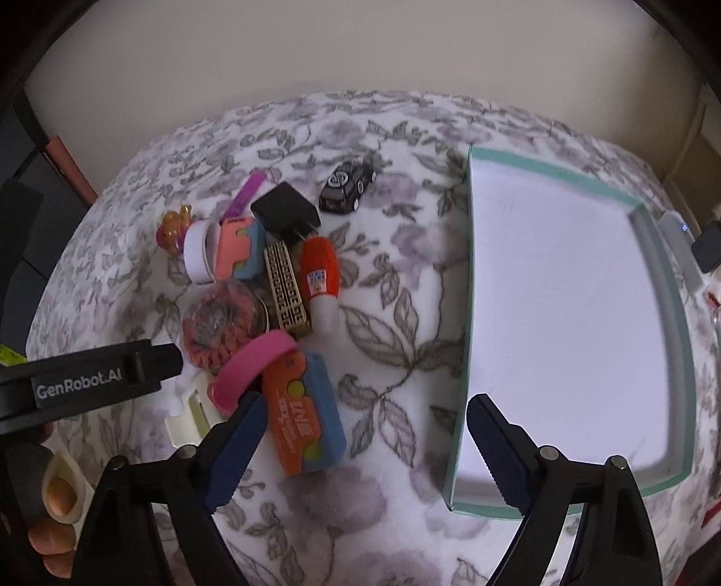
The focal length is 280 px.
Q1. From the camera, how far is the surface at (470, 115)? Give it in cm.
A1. 29.6 cm from the camera.

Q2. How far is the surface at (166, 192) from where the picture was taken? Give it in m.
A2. Estimated at 0.316 m.

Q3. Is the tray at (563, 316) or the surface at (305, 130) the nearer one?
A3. Pretty sure it's the tray at (563, 316).

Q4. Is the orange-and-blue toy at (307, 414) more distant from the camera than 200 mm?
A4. No

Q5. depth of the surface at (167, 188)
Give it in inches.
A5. 12.6 in from the camera.

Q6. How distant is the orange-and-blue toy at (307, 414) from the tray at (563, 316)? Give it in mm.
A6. ~187 mm

